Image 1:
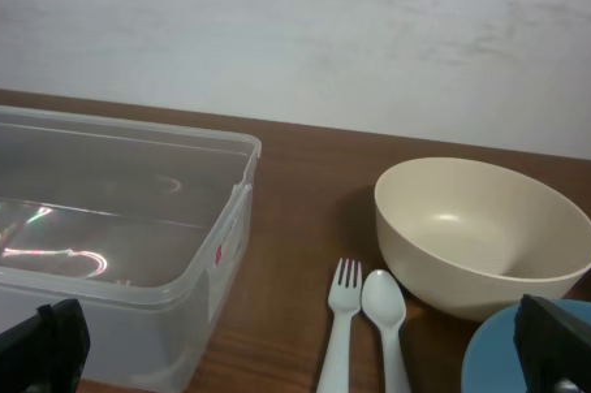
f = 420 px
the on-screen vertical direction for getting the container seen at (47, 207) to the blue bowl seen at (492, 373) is down
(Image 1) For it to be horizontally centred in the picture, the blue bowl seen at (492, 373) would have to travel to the left.
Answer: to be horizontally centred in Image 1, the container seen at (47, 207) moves right.
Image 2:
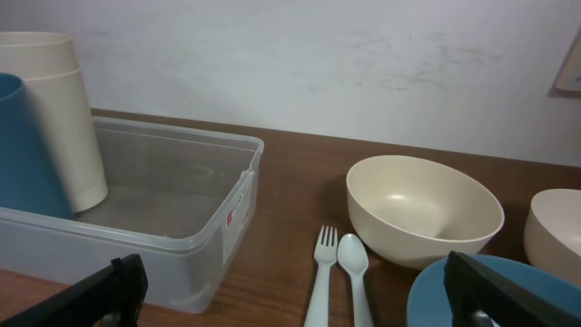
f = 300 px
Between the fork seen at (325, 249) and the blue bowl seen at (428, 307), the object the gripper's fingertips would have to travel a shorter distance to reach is the blue bowl.
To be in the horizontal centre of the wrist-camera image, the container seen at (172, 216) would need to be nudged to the right.
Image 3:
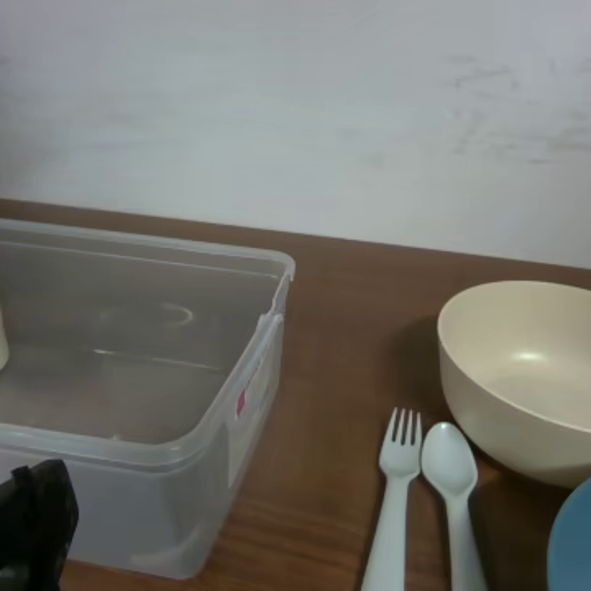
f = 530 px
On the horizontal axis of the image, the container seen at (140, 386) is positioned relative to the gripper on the left.
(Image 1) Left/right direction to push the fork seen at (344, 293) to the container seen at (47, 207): left.
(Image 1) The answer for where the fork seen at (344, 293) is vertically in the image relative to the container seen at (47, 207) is down.
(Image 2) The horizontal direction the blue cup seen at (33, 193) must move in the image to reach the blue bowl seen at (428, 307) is right.
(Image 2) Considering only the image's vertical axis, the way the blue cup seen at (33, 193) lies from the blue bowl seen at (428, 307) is up.
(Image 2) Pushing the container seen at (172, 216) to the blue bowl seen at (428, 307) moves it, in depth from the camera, closer
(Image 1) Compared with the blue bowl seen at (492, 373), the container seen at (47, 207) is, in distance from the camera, farther.
